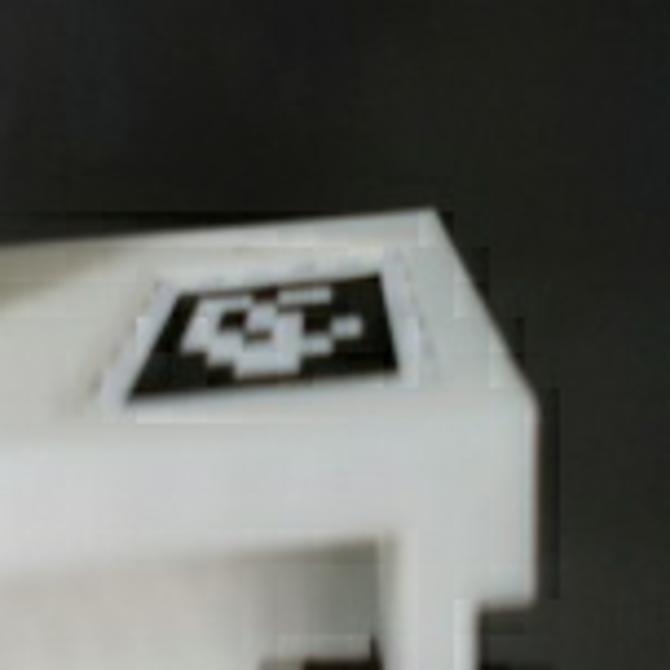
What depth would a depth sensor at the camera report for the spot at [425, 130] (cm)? 13.3cm from the camera.
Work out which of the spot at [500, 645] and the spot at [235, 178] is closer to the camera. The spot at [235, 178] is nearer.
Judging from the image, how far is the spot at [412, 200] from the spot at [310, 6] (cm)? About 2.8cm.
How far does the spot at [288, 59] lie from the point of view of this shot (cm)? It's 13.1cm away.
